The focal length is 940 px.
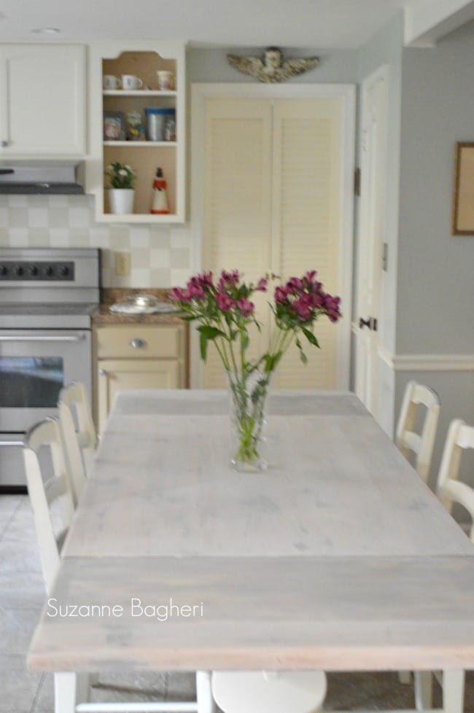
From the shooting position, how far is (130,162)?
501 centimetres

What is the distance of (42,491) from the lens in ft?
7.16

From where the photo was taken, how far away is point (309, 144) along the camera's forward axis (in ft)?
16.3

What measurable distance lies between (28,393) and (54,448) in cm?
216

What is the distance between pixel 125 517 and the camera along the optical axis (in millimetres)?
2084

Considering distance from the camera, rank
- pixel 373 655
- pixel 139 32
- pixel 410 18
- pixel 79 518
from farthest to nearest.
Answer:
pixel 139 32 → pixel 410 18 → pixel 79 518 → pixel 373 655

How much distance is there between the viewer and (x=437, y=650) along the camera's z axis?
58.3 inches

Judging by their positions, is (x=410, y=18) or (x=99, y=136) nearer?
(x=410, y=18)

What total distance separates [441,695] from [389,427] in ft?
4.95

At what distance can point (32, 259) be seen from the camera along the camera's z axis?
5027mm

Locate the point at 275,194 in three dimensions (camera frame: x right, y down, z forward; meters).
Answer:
(0.20, -0.86, 5.00)

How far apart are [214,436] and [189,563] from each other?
1.06m

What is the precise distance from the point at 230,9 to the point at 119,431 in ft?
6.39

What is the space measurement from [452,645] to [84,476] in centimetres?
158

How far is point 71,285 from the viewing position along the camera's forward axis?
5039 millimetres

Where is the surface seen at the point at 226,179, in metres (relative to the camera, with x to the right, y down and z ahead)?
(-0.06, -0.94, 4.98)

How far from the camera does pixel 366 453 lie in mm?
2648

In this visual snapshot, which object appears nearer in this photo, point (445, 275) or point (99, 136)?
point (445, 275)

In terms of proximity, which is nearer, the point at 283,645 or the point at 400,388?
the point at 283,645

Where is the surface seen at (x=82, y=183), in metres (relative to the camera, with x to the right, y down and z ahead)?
(-0.79, -0.89, 4.84)

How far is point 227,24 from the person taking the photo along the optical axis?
4.20 meters

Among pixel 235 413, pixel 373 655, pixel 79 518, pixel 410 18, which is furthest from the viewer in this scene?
pixel 410 18

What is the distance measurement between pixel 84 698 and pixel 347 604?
1205mm
